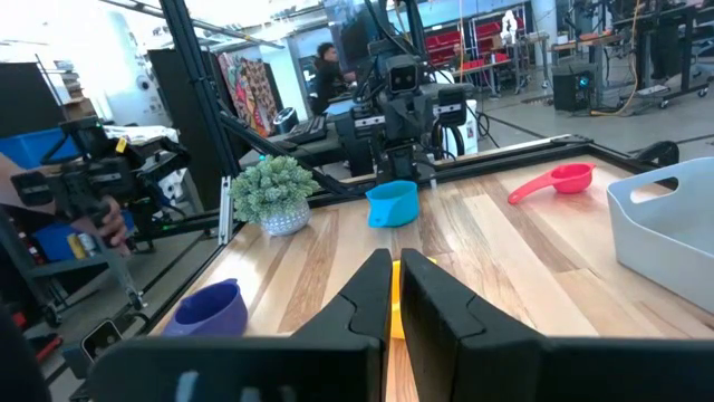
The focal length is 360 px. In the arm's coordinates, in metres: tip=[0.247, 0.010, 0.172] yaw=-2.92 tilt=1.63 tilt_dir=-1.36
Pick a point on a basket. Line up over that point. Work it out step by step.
Basket: pixel (653, 255)
Where the gripper would land: below the image
Error right in the image ≈ 0.234 m
Error up in the image ≈ 0.207 m
Image right, in the arm's axes = (cos(yaw), sin(yaw)) = (cos(-2.92), sin(-2.92)) = (-0.976, -0.220)
Image up, in the arm's axes = (-sin(yaw), cos(yaw)) = (0.220, -0.976)
Move = error right × image right + error up × image up = 0.234 × (-0.976, -0.220) + 0.207 × (0.220, -0.976) = (-0.183, -0.254) m
Target = tip + move = (0.247, 0.010) + (-0.183, -0.254) = (0.064, -0.244) m
Length of the move = √((-0.183)² + (-0.254)²) = 0.313 m
Lined up to begin with (within 0.02 m)? 0.313 ≥ 0.02, so no
